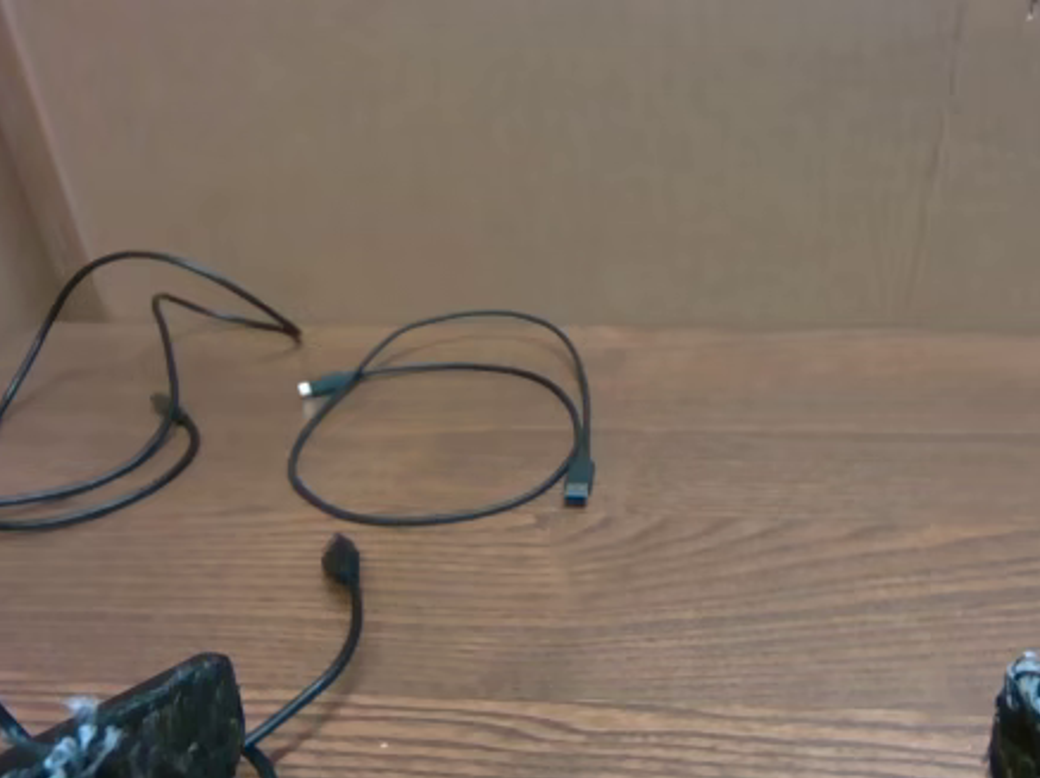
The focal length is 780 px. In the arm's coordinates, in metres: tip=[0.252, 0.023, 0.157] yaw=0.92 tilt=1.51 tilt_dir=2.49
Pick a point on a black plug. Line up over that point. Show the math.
Black plug: pixel (343, 557)
Where the gripper would land: below the image
Offset right in the image: about -0.137 m
Offset up in the image: about 0.223 m
Image right, in the arm's axes = (cos(yaw), sin(yaw)) = (cos(0.92), sin(0.92)) = (0.606, 0.796)
Image up, in the arm's axes = (-sin(yaw), cos(yaw)) = (-0.796, 0.606)
Move = offset right * image right + offset up * image up = -0.137 * (0.606, 0.796) + 0.223 * (-0.796, 0.606) = (-0.261, 0.026) m
New position = tip + move = (0.252, 0.023) + (-0.261, 0.026) = (-0.009, 0.049) m
Distance to move = sqrt((-0.261)^2 + 0.026^2) = 0.262 m
Lined up before the move (within 0.02 m)? 0.262 >= 0.02, so no
